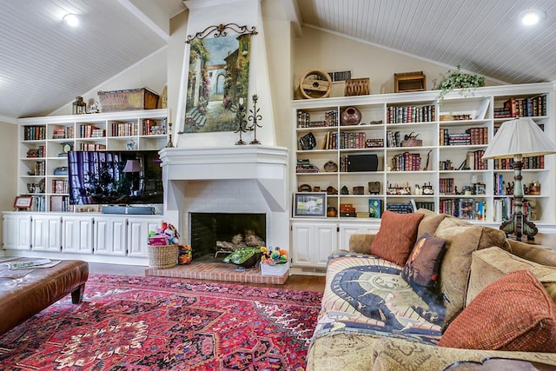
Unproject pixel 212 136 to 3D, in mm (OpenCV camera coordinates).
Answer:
(-832, -617, 3742)

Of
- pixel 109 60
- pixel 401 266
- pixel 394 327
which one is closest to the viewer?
pixel 394 327

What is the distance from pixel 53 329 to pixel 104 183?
239 centimetres

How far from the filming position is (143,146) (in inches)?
181

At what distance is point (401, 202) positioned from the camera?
3932 millimetres

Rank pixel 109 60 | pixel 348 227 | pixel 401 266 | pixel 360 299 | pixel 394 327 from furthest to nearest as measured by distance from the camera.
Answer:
1. pixel 109 60
2. pixel 348 227
3. pixel 401 266
4. pixel 360 299
5. pixel 394 327

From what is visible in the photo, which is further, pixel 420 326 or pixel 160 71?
pixel 160 71

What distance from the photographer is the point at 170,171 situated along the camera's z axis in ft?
12.2

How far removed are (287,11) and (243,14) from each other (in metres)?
0.57

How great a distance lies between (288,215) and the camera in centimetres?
380

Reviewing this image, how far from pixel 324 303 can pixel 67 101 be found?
215 inches

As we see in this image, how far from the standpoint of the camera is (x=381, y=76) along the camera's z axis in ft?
13.2

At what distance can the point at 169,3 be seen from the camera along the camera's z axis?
12.7 feet

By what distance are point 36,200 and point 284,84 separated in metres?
4.52

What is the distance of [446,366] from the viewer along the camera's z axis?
25.9 inches

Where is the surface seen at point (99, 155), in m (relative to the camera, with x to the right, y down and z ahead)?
(-2.58, -0.44, 4.26)

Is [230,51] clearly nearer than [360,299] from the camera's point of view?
No

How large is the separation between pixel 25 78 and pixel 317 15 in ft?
13.5

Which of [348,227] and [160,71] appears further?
[160,71]

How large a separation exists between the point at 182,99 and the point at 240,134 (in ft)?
3.22

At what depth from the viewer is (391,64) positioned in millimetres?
3996

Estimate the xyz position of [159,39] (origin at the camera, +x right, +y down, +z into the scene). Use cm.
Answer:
(-179, -221, 446)

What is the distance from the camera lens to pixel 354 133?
395 centimetres
